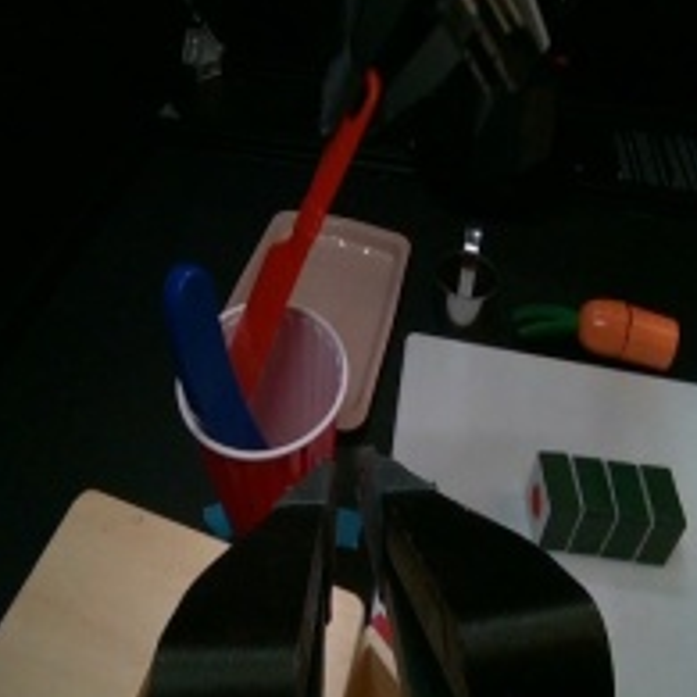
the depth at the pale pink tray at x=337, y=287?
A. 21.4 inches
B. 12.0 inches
A.
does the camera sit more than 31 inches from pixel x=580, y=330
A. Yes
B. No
B.
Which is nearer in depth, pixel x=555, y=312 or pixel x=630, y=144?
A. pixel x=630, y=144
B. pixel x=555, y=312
B.
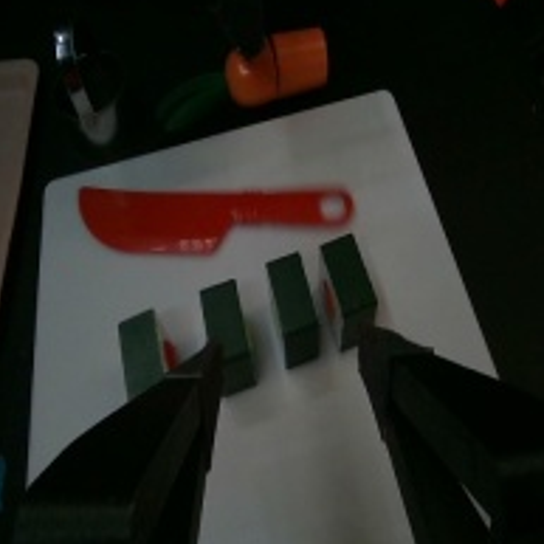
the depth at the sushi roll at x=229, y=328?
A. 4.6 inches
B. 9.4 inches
B.
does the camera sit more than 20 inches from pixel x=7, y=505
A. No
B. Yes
A.
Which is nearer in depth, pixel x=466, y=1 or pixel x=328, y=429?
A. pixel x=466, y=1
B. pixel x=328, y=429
B.
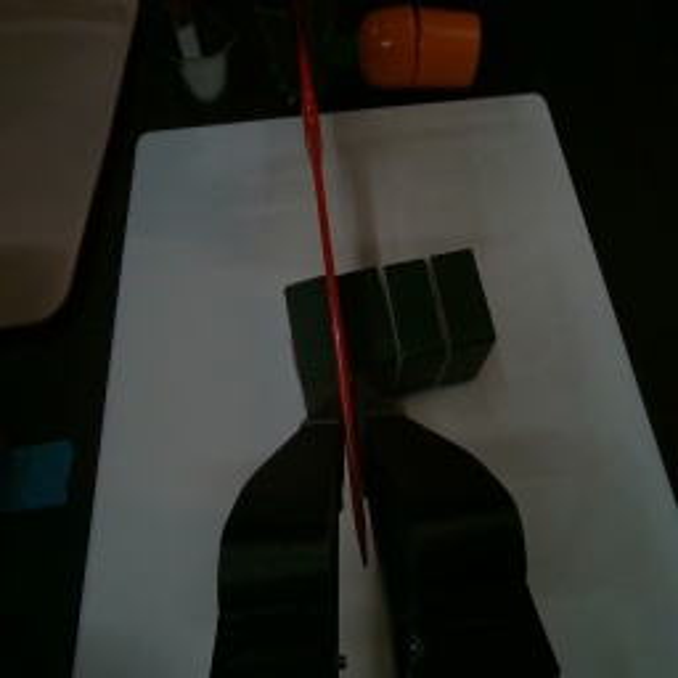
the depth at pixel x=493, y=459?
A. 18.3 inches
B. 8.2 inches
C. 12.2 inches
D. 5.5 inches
B.
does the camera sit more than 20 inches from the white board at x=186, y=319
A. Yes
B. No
B.
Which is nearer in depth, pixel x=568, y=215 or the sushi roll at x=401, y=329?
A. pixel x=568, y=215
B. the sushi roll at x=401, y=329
B.
